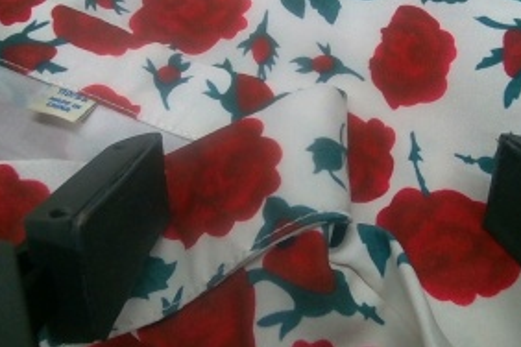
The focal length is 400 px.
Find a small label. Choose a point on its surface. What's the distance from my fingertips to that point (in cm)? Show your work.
Where the fingertips would meet: pixel (321, 150), depth: about 11.2 cm
Small label: pixel (63, 106), depth: about 11.4 cm
Forward = object depth - fingertip depth = 11.4 - 11.2 = 0.2 cm
Right of the fingertips: about -7.3 cm
Down from the fingertips: about -1.3 cm
Straight-line distance = sqrt(forward^2 + right^2 + down^2) = sqrt(0.2^2 + (-7.3)^2 + (-1.3)^2) = 7.4 cm
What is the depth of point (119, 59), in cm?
13.2
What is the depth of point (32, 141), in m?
0.101
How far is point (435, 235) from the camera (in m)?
0.091
